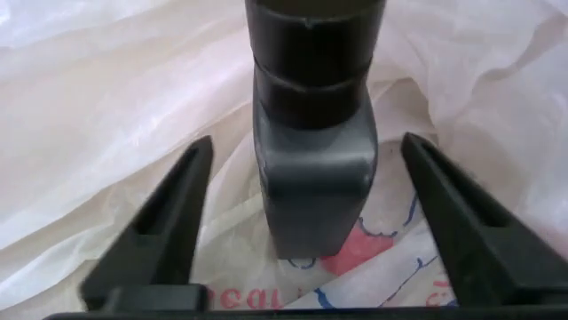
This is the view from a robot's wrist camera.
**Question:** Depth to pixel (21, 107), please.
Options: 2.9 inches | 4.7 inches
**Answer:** 4.7 inches

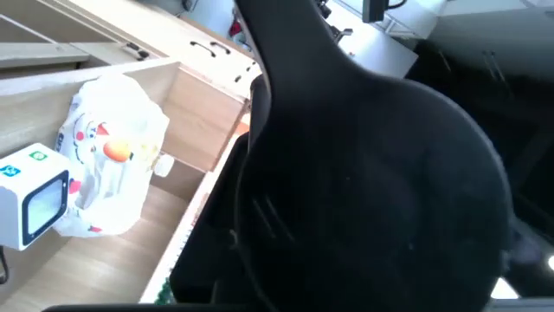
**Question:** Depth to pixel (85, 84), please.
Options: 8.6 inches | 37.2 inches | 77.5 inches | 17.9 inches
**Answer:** 17.9 inches

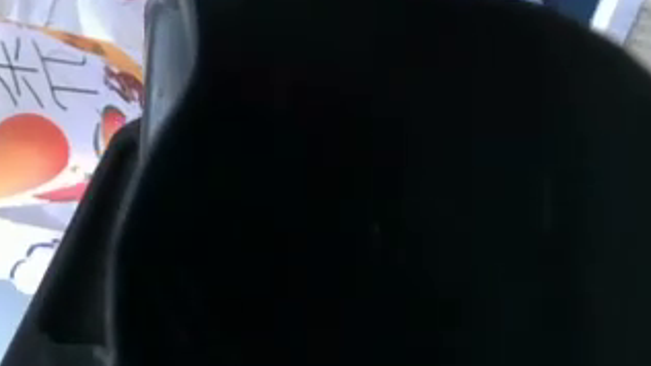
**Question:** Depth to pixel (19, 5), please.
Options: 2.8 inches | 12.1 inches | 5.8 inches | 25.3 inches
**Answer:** 12.1 inches

